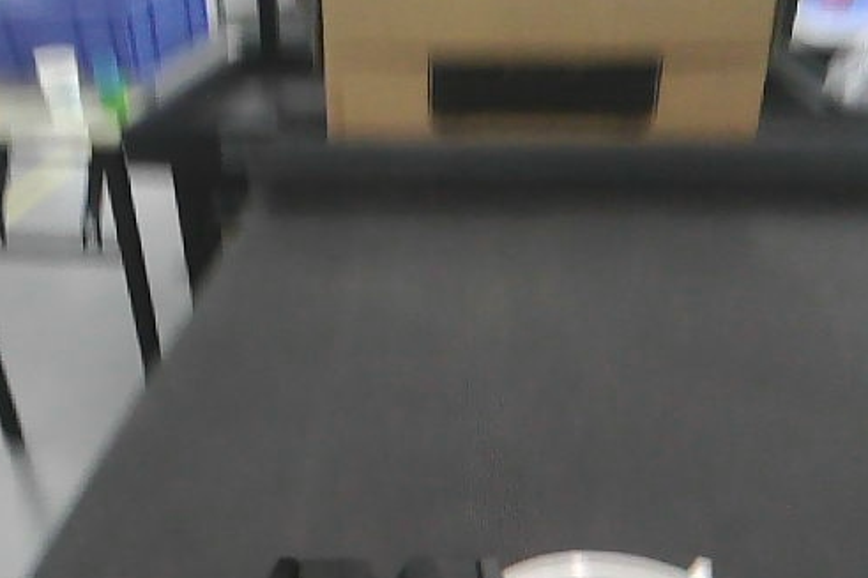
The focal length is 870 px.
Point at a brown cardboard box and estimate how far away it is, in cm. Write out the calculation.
Position in the image: (388, 30)
Opposite edges: (326, 60), (766, 60)
Size in the image = 766 - 326 = 440 px
Real size: about 44.6 cm
Distance = focal length * real size / size in the image = 870 * 44.6 / 440 = 88.2 cm
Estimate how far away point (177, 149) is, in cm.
132.3
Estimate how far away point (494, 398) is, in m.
0.629
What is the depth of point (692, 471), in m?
0.552
